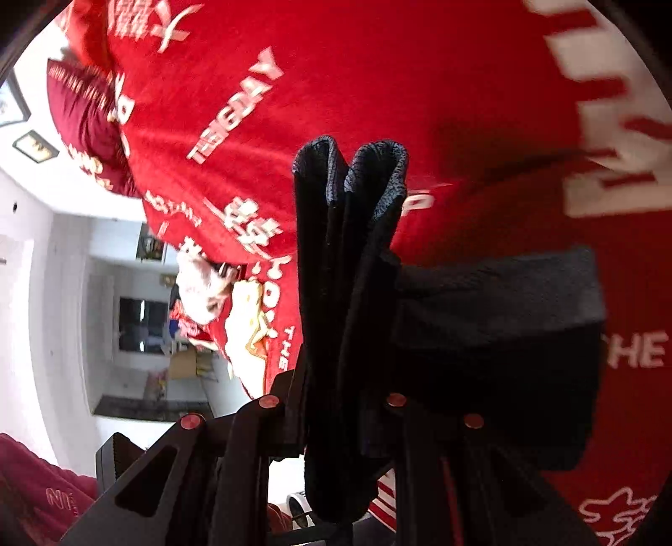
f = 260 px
Next, the distance between the cabinet located at (x=115, y=241) and the bedspread located at (x=378, y=76).
(A) 287.6 cm
(B) 185.2 cm
(C) 446.6 cm
C
i need the depth for the surface at (x=334, y=99)
(A) 11.9 cm
(B) 20.4 cm
B
The cabinet located at (x=115, y=241) and the bedspread located at (x=378, y=76): which one is nearer to the camera?
(A) the cabinet
(B) the bedspread
B
I want the one farther from the camera, the surface at (x=209, y=440) or the surface at (x=270, y=226).
(A) the surface at (x=209, y=440)
(B) the surface at (x=270, y=226)
B
Depth estimate for the surface at (x=297, y=331), please.
(A) 51.9 cm
(B) 107.0 cm
A
Can you tell how far the surface at (x=309, y=108) is from the camera?
(A) 8.1 cm
(B) 16.0 cm
(C) 11.4 cm
(D) 22.6 cm
D
